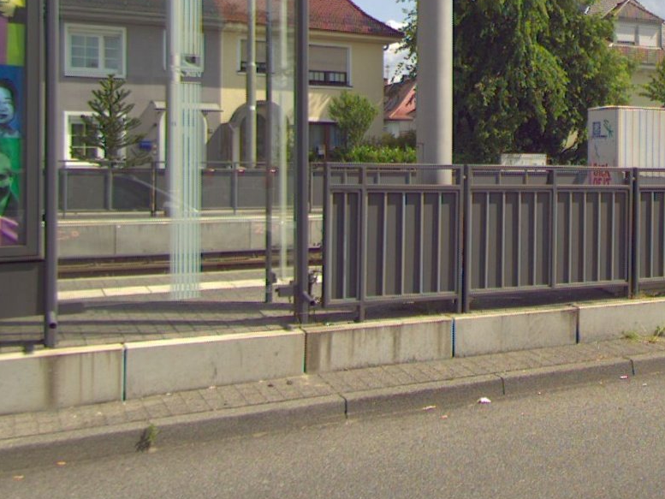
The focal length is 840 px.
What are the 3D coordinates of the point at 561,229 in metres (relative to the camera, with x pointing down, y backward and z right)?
(-0.12, -5.98, 1.67)

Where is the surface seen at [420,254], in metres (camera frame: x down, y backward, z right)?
(0.03, -5.55, 0.59)

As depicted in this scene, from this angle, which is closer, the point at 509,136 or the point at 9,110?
the point at 9,110

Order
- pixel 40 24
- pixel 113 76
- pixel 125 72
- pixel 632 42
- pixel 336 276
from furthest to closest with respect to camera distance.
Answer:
pixel 632 42, pixel 125 72, pixel 113 76, pixel 336 276, pixel 40 24

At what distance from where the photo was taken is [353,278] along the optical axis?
17.5ft

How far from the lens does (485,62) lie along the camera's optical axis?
30.5 meters

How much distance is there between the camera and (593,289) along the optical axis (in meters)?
6.03

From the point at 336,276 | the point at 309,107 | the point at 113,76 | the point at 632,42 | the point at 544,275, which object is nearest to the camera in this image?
the point at 336,276

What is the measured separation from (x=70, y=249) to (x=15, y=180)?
311 inches

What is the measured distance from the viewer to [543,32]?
30561 millimetres

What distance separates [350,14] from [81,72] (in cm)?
997

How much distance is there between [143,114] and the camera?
101ft

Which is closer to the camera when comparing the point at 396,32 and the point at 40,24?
the point at 40,24

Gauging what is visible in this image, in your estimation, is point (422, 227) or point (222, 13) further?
point (222, 13)

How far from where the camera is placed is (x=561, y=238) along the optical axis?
235 inches

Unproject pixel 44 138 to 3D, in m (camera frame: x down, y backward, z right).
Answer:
(-0.59, -4.81, -1.50)

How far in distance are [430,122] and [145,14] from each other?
26459mm

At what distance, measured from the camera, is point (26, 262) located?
478 centimetres

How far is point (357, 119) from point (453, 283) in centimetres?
2286

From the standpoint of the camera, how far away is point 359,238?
5.40 meters

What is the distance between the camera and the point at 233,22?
31.3 m

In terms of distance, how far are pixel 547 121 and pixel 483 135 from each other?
137 inches

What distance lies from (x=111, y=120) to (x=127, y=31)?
4583 mm
